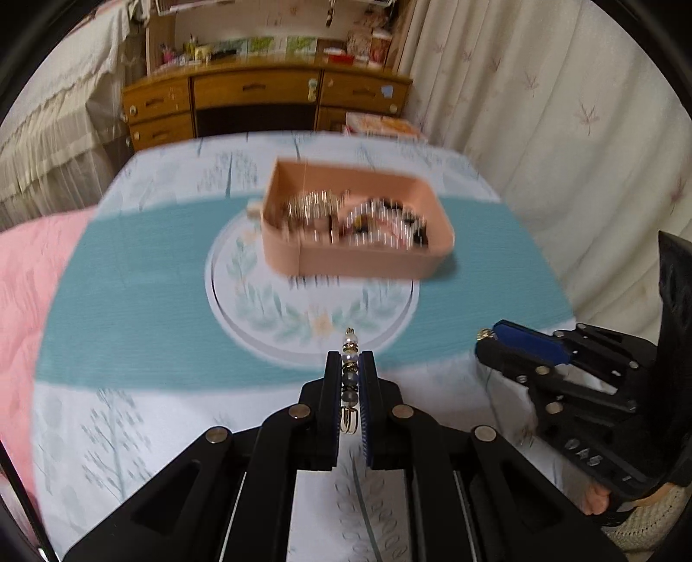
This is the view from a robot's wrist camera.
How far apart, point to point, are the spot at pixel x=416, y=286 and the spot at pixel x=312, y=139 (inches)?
Best guess: 12.7in.
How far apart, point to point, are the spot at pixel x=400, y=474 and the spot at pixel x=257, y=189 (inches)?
Best guess: 13.1in.
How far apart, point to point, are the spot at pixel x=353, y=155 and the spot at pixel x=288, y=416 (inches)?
Best guess: 15.8in.
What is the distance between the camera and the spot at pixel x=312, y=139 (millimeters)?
The spot at pixel x=312, y=139 sits about 401mm away.
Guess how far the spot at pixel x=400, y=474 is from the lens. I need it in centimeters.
It's about 15.4cm away.
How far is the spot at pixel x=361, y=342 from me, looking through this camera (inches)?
Approximately 8.3in.
